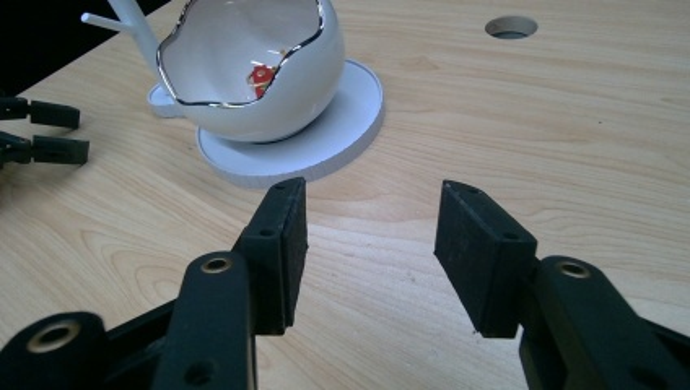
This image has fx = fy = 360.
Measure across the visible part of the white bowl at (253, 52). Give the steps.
Actual size ≈ 13.0 cm
Opposite edges: (160, 71), (340, 71)
Size in pixels = 340 − 160 = 180 px
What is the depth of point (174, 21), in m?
0.536
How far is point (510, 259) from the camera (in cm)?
7.3
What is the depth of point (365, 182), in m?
0.260
